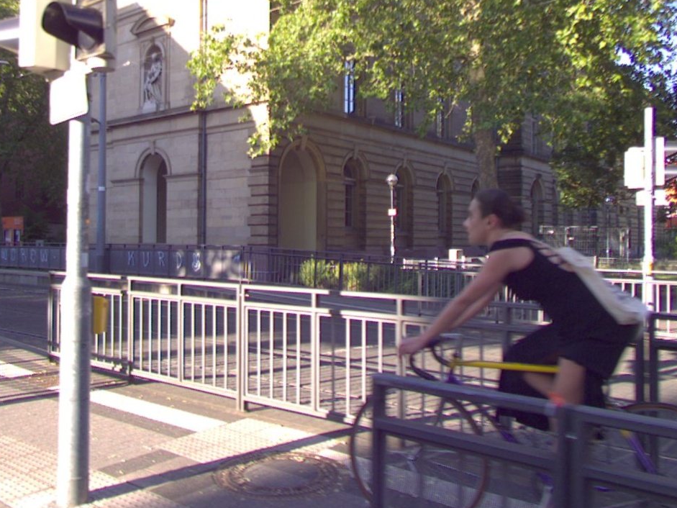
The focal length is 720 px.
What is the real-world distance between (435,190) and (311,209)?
9672 mm

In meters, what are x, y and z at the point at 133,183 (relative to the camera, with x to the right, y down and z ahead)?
(-8.62, -2.87, 29.29)

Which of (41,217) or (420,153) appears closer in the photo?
(420,153)

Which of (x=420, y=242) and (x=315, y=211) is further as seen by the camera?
(x=420, y=242)

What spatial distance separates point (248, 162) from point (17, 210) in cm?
3543

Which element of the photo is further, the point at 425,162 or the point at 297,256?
the point at 425,162

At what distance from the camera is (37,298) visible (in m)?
15.8

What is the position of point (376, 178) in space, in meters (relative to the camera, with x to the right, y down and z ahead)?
(1.57, -3.15, 31.08)

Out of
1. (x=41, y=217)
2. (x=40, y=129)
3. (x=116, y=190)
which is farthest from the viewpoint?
(x=41, y=217)

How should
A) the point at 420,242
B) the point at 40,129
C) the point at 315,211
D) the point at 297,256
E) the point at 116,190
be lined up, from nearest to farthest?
the point at 297,256, the point at 315,211, the point at 116,190, the point at 420,242, the point at 40,129

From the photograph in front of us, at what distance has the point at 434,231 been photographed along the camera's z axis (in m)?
35.8

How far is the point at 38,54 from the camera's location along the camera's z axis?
362 cm

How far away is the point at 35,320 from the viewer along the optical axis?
37.4 ft

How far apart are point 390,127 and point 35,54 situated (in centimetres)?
2858

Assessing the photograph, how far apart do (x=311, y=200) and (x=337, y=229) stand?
5.37 ft

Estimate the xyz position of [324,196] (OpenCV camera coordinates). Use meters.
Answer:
(-0.58, -2.19, 27.93)

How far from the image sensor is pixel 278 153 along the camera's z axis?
2538 centimetres

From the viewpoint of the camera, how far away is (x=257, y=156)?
25.3m

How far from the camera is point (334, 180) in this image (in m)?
28.5

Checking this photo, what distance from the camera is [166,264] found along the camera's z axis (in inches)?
770

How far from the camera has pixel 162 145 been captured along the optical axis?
2821 cm

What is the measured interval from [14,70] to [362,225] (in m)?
19.7

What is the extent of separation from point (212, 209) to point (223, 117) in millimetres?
3392
